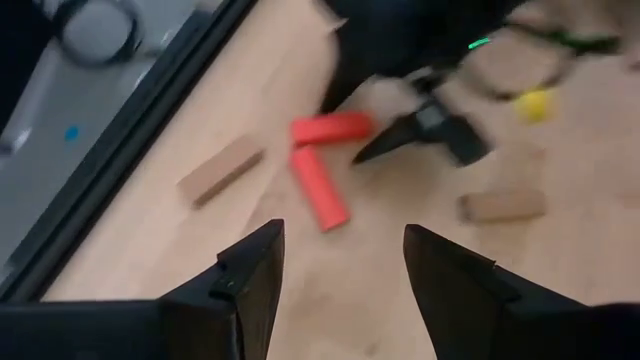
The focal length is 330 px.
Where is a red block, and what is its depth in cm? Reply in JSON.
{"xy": [307, 165], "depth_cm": 28.5}
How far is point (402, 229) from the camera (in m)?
0.288
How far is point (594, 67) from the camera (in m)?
0.367
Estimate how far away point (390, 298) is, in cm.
26.8
